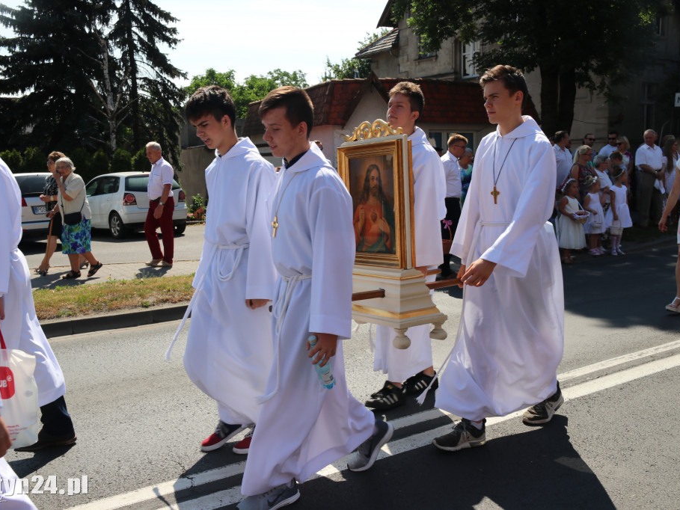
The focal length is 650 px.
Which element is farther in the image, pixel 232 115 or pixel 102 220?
pixel 102 220

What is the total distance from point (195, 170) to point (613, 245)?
96.0 ft

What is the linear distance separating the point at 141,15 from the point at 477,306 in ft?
117

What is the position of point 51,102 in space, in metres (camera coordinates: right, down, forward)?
(-14.81, -7.81, 33.08)

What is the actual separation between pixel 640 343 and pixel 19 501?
5704mm

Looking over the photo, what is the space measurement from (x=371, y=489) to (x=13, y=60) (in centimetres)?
3472

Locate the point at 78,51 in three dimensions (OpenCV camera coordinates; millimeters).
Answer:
(-13018, -10166, 32178)

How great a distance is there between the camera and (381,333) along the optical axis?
4.85m

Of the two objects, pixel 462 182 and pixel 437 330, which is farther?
pixel 462 182

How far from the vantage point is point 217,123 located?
13.0 ft

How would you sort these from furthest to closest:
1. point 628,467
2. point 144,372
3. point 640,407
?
point 144,372
point 640,407
point 628,467

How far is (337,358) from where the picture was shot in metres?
3.38

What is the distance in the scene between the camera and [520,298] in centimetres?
410

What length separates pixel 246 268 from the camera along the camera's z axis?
155 inches

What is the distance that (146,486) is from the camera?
3542 millimetres

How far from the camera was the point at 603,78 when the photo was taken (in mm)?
20022

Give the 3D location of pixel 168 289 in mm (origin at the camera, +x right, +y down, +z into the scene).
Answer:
(-2300, 457, 8687)

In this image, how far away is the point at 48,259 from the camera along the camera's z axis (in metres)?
10.8

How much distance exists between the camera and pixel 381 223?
3812mm

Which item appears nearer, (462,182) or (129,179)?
(462,182)

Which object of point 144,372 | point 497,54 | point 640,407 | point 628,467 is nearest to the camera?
point 628,467

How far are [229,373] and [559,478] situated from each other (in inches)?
77.0

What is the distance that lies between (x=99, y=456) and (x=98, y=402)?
3.52 feet
